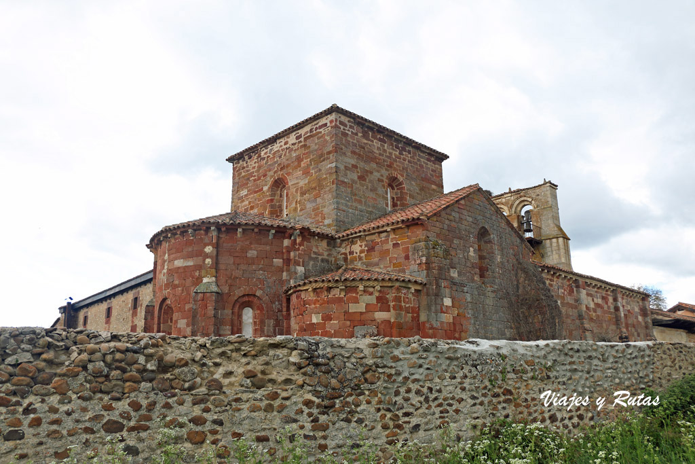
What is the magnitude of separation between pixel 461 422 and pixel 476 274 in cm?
861

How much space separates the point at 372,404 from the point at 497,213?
38.0 feet

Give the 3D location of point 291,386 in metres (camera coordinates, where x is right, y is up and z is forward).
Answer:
(-0.59, -1.63, 5.09)

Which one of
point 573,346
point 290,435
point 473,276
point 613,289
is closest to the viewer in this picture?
point 290,435

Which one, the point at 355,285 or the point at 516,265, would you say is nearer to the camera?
the point at 355,285

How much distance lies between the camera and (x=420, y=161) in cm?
1939

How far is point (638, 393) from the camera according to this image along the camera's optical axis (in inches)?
344

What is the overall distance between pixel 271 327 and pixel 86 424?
29.8 ft

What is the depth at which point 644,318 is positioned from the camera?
80.1 ft

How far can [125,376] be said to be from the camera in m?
4.40

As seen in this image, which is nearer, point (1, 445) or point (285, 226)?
point (1, 445)

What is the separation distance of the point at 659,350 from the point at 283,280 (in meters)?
8.99

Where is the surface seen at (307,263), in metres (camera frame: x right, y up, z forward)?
(-1.18, -0.93, 14.12)

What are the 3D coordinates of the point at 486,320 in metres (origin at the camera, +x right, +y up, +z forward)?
(4.03, -2.55, 13.94)

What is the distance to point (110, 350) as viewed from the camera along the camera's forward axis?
4.41 m

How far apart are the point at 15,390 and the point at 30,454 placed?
528 mm

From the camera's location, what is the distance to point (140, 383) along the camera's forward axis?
4449 millimetres

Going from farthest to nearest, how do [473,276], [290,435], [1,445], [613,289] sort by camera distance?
[613,289] → [473,276] → [290,435] → [1,445]

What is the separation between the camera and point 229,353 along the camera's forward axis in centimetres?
498

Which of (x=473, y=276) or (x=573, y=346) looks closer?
(x=573, y=346)

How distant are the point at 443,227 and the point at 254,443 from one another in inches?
388

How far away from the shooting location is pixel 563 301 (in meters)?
19.4

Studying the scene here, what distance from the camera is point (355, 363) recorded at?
5.55 m
